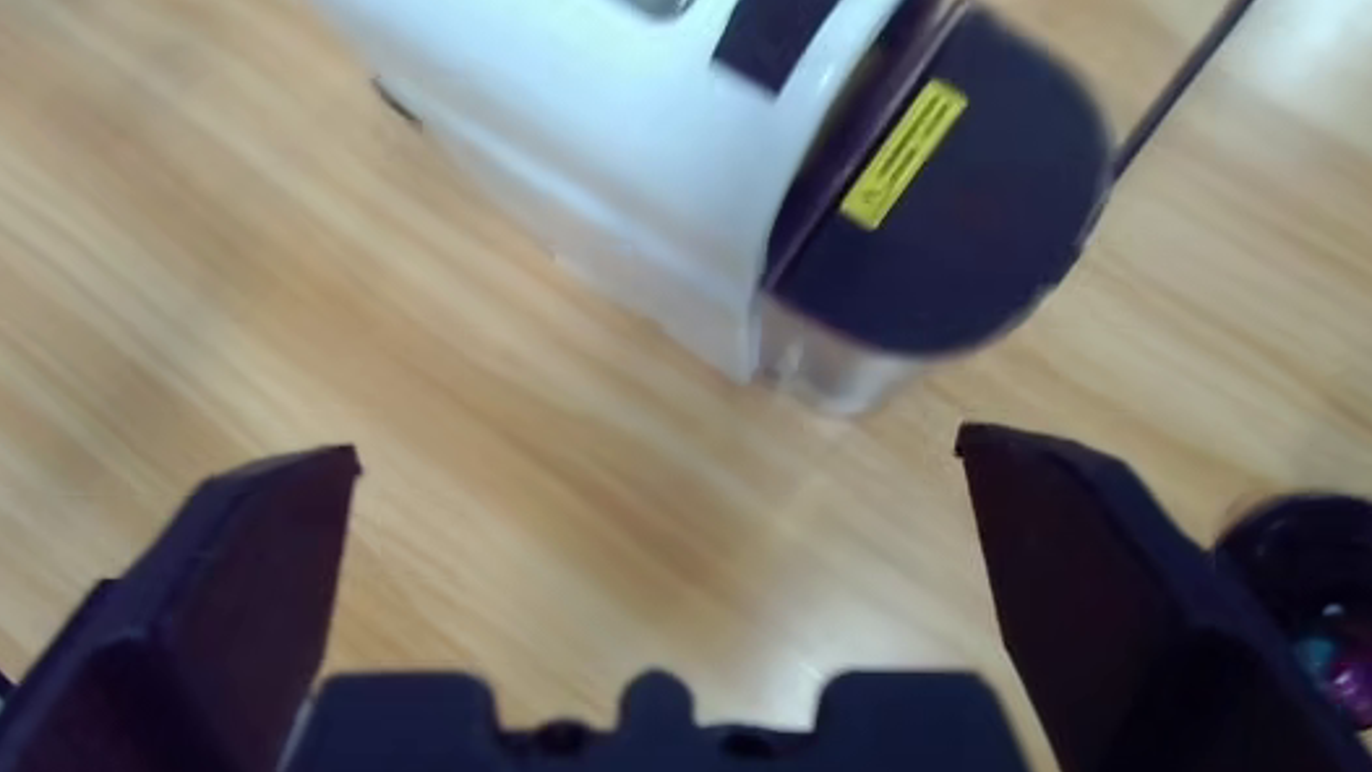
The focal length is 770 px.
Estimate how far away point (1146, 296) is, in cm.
37.6
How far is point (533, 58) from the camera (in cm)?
20.9
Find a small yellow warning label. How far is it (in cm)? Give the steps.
Pixel: (940, 103)
Edges: (856, 220), (953, 87)
Size in pixels = √((953 - 856)² + (220 - 87)²) = 165 px
True size ≈ 4.7 cm
Distance = focal length · true size / size in pixels = 770 · 4.7 / 165 = 21.9 cm
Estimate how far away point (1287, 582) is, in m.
0.349
